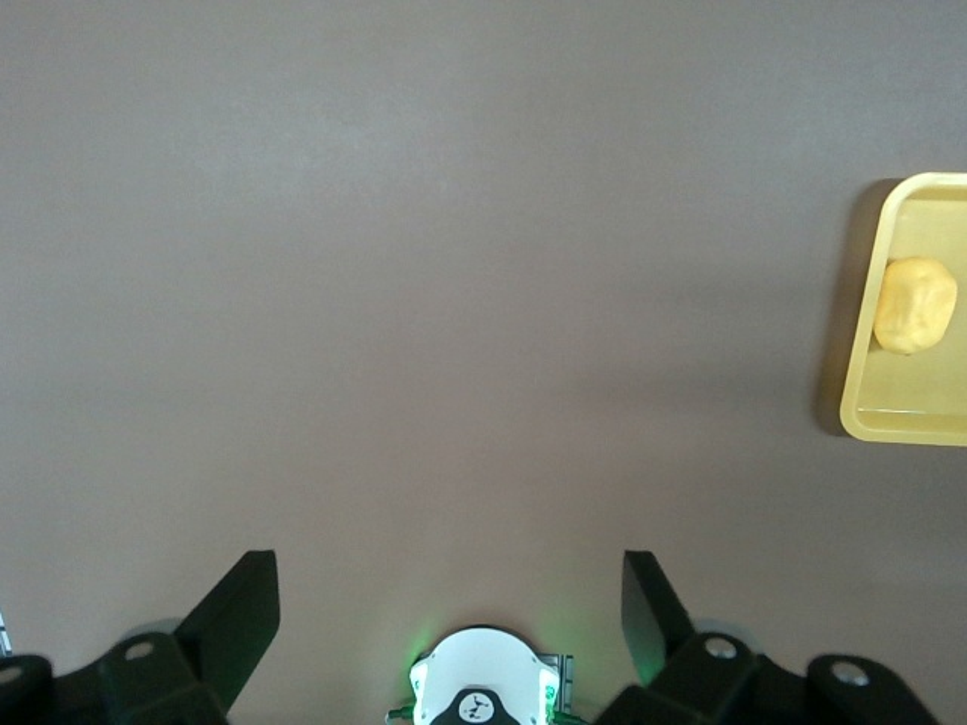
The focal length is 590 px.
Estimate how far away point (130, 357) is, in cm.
66.7
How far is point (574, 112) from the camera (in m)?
0.559
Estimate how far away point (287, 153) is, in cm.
59.1
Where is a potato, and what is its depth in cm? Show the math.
Location: (917, 293)
Edge pixels: (905, 353), (926, 259)
Size in pixels = √((926 - 905)² + (353 - 259)²) = 96 px
Actual size ≈ 8.9 cm
Depth = focal length · actual size / size in pixels = 590 · 8.9 / 96 = 54.7 cm
